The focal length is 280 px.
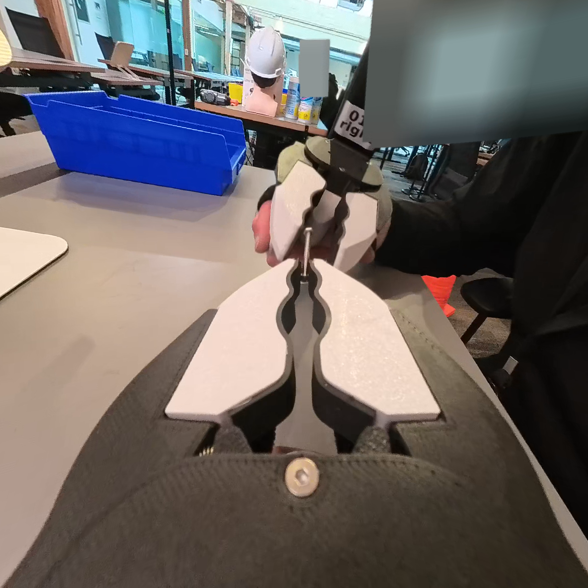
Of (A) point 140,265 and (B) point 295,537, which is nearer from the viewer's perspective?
(B) point 295,537

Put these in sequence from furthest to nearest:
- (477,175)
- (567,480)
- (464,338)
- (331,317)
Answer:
(464,338) > (477,175) > (567,480) > (331,317)

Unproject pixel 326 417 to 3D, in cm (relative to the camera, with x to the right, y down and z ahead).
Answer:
(0.9, 3.3, 7.5)

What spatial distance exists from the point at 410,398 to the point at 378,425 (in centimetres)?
1.1

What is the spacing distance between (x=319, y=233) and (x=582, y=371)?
238 millimetres

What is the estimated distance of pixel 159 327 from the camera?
24.2cm

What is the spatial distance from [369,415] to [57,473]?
0.181 m

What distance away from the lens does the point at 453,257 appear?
40.4 cm

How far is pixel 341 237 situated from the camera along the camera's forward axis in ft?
0.557

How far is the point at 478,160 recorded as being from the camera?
2580mm

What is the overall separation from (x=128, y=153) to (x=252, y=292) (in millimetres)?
480

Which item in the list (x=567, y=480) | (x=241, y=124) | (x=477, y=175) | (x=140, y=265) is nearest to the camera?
(x=567, y=480)

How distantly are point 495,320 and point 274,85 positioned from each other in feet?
6.373

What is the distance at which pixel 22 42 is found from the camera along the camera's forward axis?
2.526 metres

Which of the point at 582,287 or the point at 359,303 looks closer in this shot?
the point at 359,303

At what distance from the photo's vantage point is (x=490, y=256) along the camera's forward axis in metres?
0.394

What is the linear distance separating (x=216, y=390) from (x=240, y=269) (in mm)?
270

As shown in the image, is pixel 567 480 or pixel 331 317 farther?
pixel 567 480

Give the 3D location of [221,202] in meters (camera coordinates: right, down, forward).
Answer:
(-0.125, -0.161, 0.481)

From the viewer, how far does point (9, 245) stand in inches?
11.33

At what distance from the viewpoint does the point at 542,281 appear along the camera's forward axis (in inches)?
10.27

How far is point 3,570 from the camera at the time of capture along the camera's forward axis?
126mm

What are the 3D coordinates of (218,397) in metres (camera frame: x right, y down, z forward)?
(-0.018, 0.025, 0.068)
